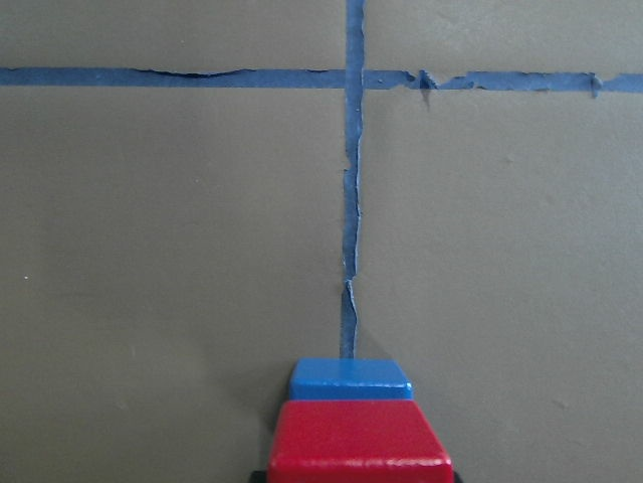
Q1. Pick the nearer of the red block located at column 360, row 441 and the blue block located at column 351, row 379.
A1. The red block.

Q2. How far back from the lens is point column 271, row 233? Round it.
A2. 24 centimetres.

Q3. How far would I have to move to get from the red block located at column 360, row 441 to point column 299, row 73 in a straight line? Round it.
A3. 18 centimetres.

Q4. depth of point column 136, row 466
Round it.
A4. 24 centimetres.

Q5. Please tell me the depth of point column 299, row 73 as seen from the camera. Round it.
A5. 24 centimetres.

